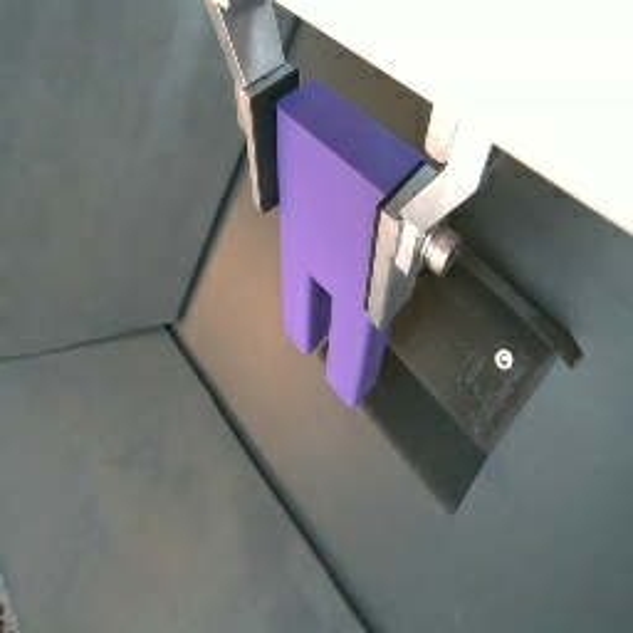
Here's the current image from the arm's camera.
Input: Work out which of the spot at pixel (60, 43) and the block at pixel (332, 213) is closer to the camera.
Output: I'd say the block at pixel (332, 213).
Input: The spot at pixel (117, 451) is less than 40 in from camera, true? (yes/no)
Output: Yes
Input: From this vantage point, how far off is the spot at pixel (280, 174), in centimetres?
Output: Roughly 14.9 cm from the viewpoint.
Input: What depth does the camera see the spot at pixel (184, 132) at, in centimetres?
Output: It's roughly 33.7 cm from the lens.
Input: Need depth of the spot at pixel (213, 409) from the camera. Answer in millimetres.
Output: Roughly 377 mm.
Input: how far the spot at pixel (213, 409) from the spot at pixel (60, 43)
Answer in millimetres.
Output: 264 mm
